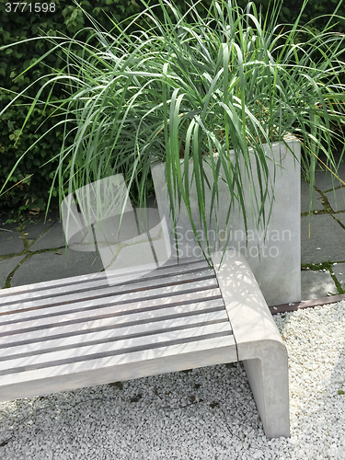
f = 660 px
Estimate the concrete planter at column 258, row 248's real width, not how big it looks in the image. Use a full sentence. Answer: Width-wise, the concrete planter at column 258, row 248 comes in at 62 centimeters.
What is the direct line distance between the bench leg at column 257, row 340 and the concrete planter at column 258, row 248? Use a full sentence. Answer: The bench leg at column 257, row 340 and the concrete planter at column 258, row 248 are 60 centimeters apart.
The bench leg at column 257, row 340 — real length? Use a full sentence. Answer: The longest measurement of the bench leg at column 257, row 340 is around 61 centimeters.
Of the bench leg at column 257, row 340 and the concrete planter at column 258, row 248, which has the smaller depth? Use a full sentence. Answer: Comparing the bench leg at column 257, row 340 and the concrete planter at column 258, row 248, the smaller distance from the camera belongs to the bench leg.
